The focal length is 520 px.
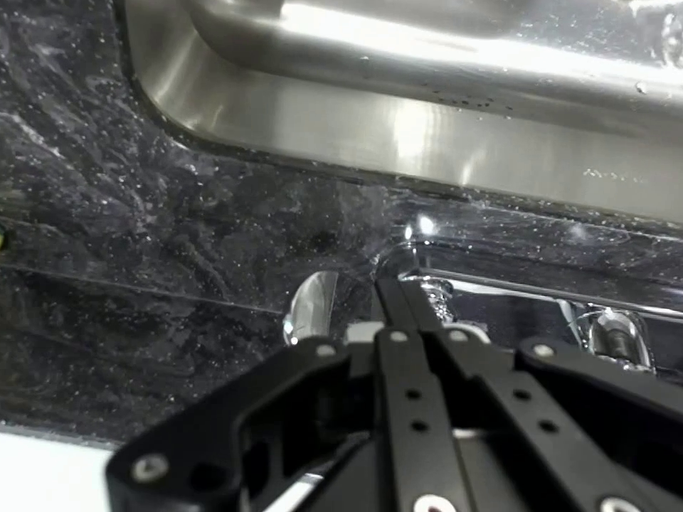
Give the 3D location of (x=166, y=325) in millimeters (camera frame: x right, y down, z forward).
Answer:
(-109, 43, 319)

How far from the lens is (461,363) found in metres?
0.118

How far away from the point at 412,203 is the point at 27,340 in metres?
0.235

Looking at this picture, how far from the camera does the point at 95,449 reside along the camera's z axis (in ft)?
0.901

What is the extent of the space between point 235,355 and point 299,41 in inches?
7.84

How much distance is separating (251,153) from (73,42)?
92 mm

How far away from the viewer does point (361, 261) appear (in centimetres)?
30.2

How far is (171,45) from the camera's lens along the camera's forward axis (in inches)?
9.93

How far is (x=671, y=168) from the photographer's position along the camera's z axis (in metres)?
0.336

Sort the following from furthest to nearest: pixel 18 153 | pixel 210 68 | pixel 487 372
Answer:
1. pixel 210 68
2. pixel 18 153
3. pixel 487 372

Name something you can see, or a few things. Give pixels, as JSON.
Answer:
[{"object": "valve", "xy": [440, 296]}]

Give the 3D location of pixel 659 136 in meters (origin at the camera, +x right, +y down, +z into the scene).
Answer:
(0.204, -0.078, 0.356)

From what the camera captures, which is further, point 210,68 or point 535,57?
point 535,57

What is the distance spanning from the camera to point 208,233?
0.958 feet

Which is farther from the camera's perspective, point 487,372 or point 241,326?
point 241,326

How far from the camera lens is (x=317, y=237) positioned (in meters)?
0.289

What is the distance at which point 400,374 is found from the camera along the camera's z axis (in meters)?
0.107

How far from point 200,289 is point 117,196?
0.266 ft
